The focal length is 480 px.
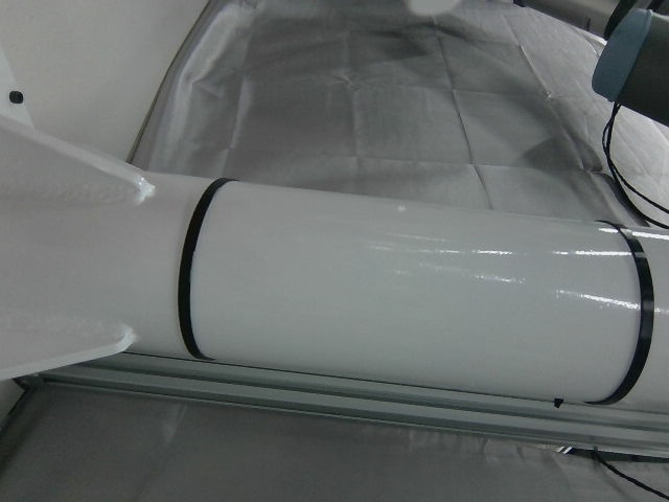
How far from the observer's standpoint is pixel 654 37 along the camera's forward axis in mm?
620

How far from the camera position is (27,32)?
40.7 cm

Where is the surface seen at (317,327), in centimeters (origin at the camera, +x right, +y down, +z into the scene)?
(-1.1, 4.6, 28.9)

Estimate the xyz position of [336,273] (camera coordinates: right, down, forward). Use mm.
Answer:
(0, 13, 282)

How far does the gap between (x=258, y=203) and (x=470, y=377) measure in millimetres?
172

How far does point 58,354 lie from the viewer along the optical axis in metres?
0.276

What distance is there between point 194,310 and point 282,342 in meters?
0.056

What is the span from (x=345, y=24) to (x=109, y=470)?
916mm

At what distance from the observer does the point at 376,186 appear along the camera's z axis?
2.221 feet

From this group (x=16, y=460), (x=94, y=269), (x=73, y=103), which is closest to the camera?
(x=94, y=269)

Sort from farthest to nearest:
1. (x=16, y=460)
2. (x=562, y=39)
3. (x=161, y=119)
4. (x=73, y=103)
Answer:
(x=562, y=39), (x=161, y=119), (x=73, y=103), (x=16, y=460)

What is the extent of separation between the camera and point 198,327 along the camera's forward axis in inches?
11.42

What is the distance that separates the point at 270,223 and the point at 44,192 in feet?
0.429

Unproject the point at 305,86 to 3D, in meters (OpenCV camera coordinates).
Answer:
(-0.052, -0.282, 0.827)

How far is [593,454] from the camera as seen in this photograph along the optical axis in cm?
46.6

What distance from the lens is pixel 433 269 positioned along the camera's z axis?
284mm

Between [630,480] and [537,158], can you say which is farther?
[537,158]

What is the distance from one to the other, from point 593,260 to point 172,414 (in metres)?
0.388

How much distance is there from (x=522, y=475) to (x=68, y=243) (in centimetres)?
42.5

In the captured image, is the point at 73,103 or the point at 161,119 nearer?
the point at 73,103

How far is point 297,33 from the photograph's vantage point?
954mm

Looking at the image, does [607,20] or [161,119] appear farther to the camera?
[607,20]

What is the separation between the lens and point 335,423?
469mm
